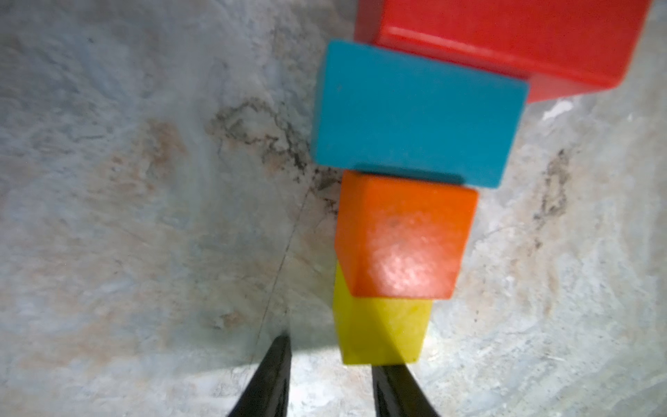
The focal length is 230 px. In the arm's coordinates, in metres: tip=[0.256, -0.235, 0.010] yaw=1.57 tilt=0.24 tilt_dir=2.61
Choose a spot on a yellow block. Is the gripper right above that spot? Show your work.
Yellow block: at (380, 326)
Where the gripper would land: (328, 339)
Error right in the picture ≈ 0.013 m
Error up in the picture ≈ 0.026 m
Picture right, in the arm's axes = (cos(yaw), sin(yaw)) = (cos(1.57), sin(1.57)) = (0.001, 1.000)
Picture up, in the arm's axes = (-sin(yaw), cos(yaw)) = (-1.000, 0.001)
Move = error right × picture right + error up × picture up = 0.013 × (0.001, 1.000) + 0.026 × (-1.000, 0.001) = (-0.026, 0.013) m
Goal = tip + move = (0.256, -0.235) + (-0.026, 0.013) = (0.230, -0.222) m
Length of the move = √((-0.026)² + 0.013²) = 0.029 m
Lined up (within 0.02 m)? 0.029 ≥ 0.02, so no
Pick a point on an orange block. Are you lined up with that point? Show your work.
Orange block: at (404, 220)
Where the gripper would land: (328, 339)
Error right in the picture ≈ 0.015 m
Error up in the picture ≈ 0.057 m
Picture right, in the arm's axes = (cos(yaw), sin(yaw)) = (cos(1.57), sin(1.57)) = (0.001, 1.000)
Picture up, in the arm's axes = (-sin(yaw), cos(yaw)) = (-1.000, 0.001)
Move = error right × picture right + error up × picture up = 0.015 × (0.001, 1.000) + 0.057 × (-1.000, 0.001) = (-0.057, 0.015) m
Goal = tip + move = (0.256, -0.235) + (-0.057, 0.015) = (0.199, -0.220) m
Length of the move = √((-0.057)² + 0.015²) = 0.059 m
Lined up (within 0.02 m)? 0.059 ≥ 0.02, so no
